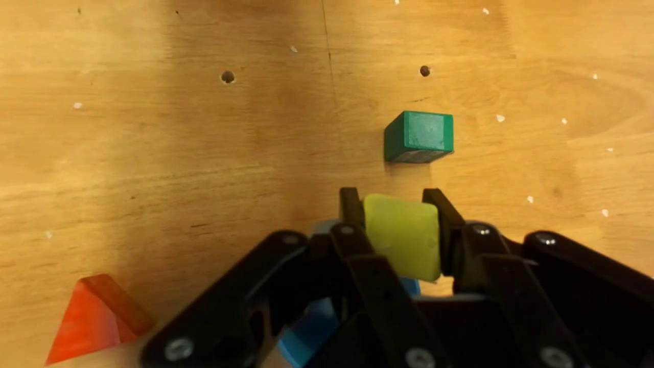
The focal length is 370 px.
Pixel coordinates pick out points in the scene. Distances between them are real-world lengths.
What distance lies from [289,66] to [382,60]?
0.260ft

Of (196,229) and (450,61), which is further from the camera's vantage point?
(450,61)

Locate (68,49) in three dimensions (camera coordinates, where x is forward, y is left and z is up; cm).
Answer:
(27.7, 19.1, 10.0)

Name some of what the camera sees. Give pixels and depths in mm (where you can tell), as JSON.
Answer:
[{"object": "yellow cube", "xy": [403, 235], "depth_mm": 145}, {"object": "cup", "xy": [307, 332]}]

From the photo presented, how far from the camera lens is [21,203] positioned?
0.830 feet

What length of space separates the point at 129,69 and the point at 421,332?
28.9 centimetres

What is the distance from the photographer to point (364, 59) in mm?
312

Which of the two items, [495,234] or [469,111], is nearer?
[495,234]

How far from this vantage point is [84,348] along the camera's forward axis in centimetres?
21.8

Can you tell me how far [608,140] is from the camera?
13.41 inches

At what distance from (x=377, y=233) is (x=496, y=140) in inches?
8.68

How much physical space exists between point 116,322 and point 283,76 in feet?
0.671

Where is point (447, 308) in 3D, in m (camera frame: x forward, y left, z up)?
(0.092, -0.029, -0.030)

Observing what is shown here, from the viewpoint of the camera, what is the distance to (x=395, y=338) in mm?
72

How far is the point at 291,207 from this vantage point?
0.279m

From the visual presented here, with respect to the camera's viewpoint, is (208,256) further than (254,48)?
No

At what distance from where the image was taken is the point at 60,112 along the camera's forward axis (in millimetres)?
268

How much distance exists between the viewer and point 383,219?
0.482 ft
